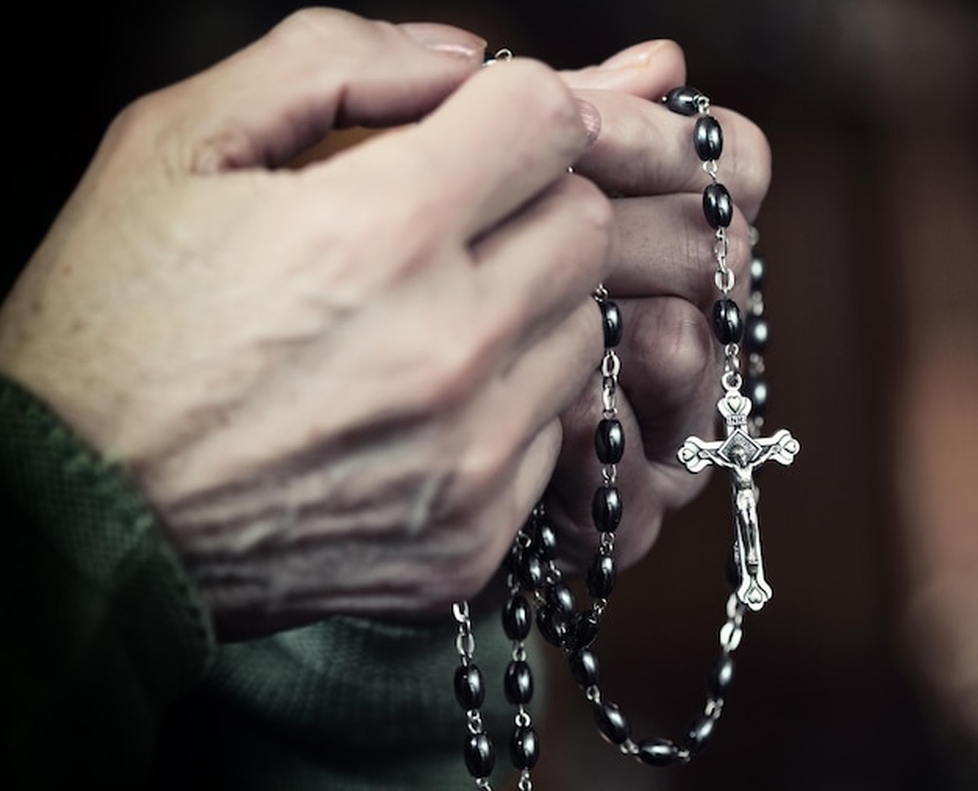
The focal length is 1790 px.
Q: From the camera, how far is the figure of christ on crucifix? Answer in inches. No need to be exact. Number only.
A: 12
